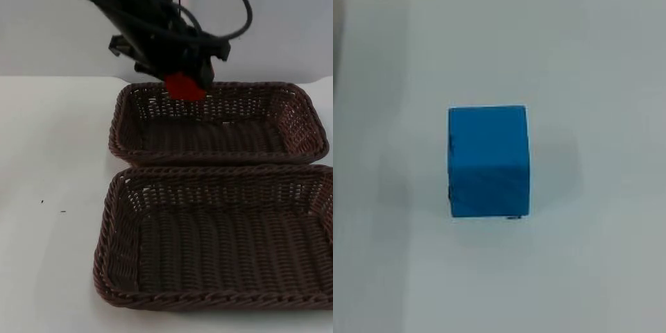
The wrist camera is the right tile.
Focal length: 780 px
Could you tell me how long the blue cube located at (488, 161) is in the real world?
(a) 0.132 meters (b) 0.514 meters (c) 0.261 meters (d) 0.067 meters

(d)

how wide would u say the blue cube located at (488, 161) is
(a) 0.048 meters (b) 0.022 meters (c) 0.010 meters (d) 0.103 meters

(a)

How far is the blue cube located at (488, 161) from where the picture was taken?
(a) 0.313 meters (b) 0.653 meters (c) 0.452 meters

(c)

